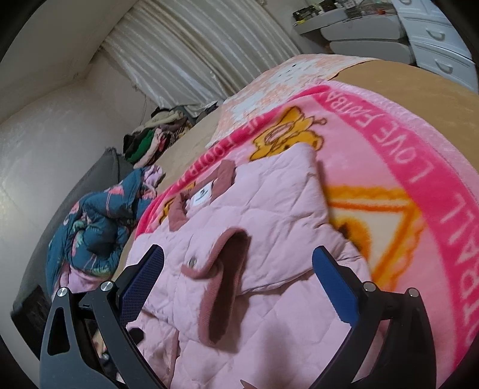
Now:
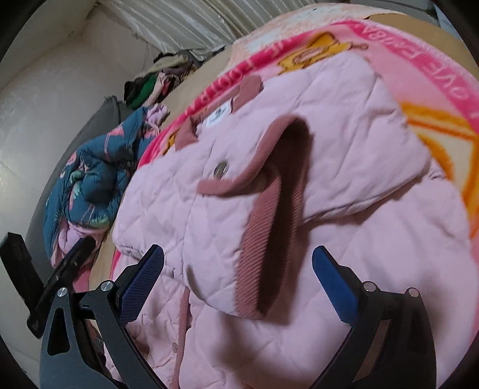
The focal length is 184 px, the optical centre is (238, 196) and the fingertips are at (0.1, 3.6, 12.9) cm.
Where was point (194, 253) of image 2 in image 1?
[179, 309]
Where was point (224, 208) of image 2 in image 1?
[194, 286]
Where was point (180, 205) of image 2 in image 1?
[171, 278]
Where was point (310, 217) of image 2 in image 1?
[245, 291]
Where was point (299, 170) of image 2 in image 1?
[238, 263]
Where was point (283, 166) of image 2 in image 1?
[228, 260]
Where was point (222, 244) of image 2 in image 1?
[192, 305]
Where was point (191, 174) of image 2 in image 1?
[177, 259]
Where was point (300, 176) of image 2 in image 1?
[239, 267]
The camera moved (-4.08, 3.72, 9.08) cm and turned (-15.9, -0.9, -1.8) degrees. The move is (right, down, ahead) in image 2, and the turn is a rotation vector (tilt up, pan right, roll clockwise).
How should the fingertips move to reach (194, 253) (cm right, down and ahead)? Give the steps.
In image 1: (179, 309)
Lens distortion: too large to triangulate
Estimated depth: about 12.4 cm
Right of the camera: about -3.1 cm
Down from the camera: about 4.1 cm
From the fingertips = (right, down, depth) - fingertips = (-3.1, 4.1, 12.4) - (0.1, 3.6, 12.9) = (-3.2, 0.5, -0.5) cm
Between the fingers? maybe
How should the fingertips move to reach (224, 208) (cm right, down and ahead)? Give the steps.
In image 1: (194, 286)
Lens distortion: too large to triangulate
Estimated depth: about 11.9 cm
Right of the camera = (x - centre x) * depth / focal length = (224 - 238) * 11.9 / 184 = -0.9 cm
Down from the camera = (y - centre y) * depth / focal length = (208 - 196) * 11.9 / 184 = 0.8 cm
From the fingertips = (right, down, depth) - fingertips = (-0.9, 0.8, 11.9) - (0.1, 3.6, 12.9) = (-1.0, -2.8, -1.0) cm
Between the fingers? no
